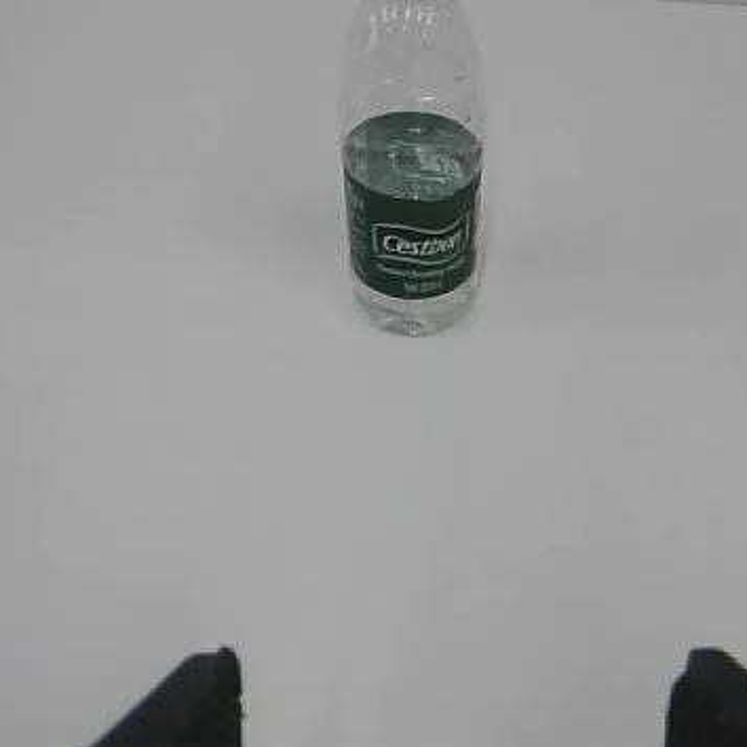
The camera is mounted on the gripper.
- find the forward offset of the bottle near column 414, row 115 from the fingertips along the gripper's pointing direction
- Roughly 32.0 cm ahead of the tips.
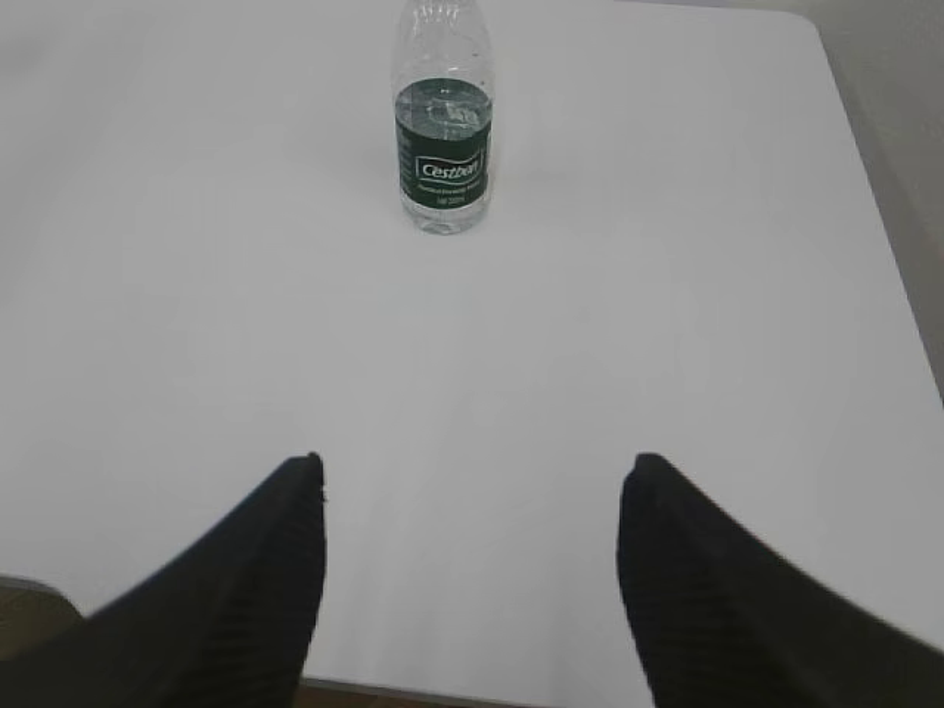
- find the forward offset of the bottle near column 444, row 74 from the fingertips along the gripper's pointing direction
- Roughly 32.0 cm ahead of the tips.
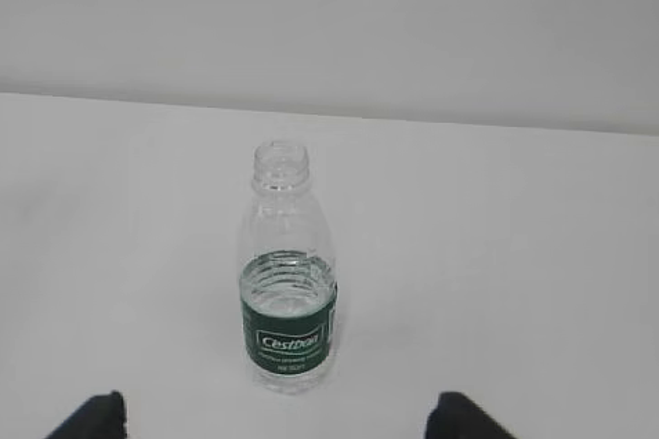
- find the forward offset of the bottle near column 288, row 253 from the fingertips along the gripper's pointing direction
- Roughly 25.2 cm ahead of the tips.
